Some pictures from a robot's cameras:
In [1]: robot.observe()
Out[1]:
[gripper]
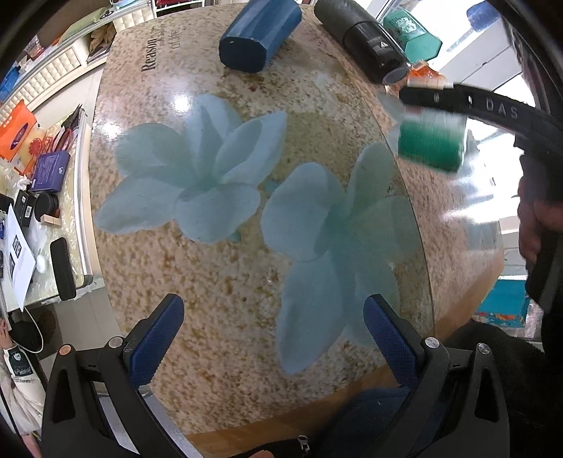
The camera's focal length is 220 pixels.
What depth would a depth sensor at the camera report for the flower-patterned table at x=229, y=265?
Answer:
approximately 16.9 centimetres
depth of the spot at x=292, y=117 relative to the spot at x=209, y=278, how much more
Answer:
approximately 3.1 centimetres
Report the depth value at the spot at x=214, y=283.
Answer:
approximately 16.5 centimetres
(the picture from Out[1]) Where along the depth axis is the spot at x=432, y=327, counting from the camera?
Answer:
approximately 20.6 centimetres
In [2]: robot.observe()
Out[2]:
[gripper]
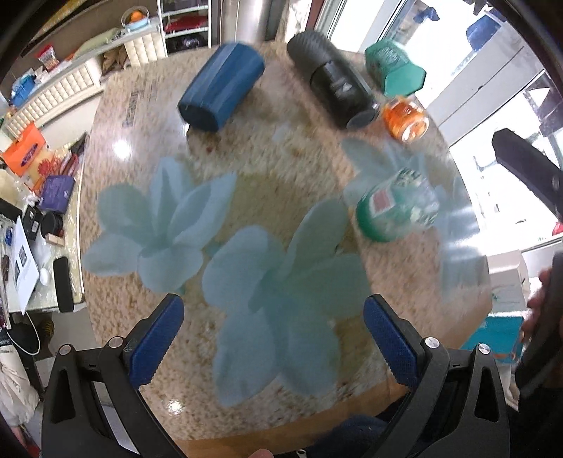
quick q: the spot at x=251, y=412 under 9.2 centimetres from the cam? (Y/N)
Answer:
N
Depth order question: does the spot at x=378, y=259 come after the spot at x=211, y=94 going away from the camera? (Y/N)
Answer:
Y
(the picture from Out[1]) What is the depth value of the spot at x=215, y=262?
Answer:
approximately 16.7 centimetres
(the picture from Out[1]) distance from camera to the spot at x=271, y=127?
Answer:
approximately 18.9 centimetres
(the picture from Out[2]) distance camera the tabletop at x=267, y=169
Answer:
approximately 23.4 centimetres
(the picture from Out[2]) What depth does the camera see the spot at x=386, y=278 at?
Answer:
approximately 23.0 centimetres
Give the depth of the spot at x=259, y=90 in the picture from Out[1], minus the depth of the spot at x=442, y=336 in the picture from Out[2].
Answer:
-3.5 centimetres
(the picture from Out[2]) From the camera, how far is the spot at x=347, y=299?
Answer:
approximately 21.7 centimetres
